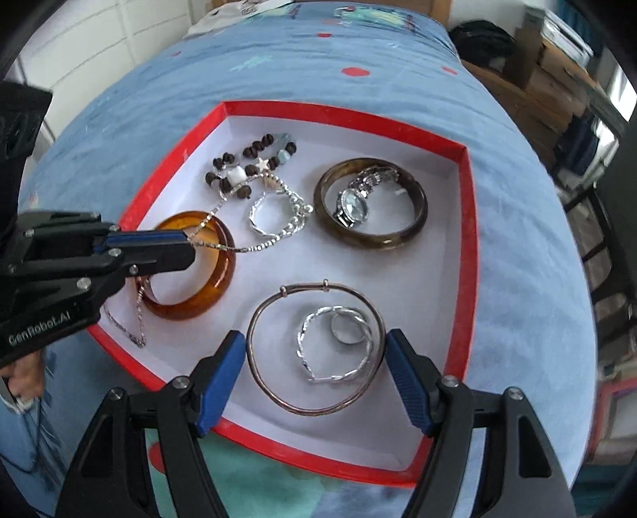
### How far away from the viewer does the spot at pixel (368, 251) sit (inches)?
About 5.6 inches.

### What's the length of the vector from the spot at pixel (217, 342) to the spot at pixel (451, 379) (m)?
About 0.114 metres.

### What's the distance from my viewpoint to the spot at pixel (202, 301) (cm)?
About 12.5 centimetres.

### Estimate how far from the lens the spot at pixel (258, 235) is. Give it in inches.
About 5.9 inches.

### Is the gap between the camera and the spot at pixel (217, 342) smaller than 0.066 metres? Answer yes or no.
No.

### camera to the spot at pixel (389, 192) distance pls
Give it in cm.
About 15.8 centimetres.

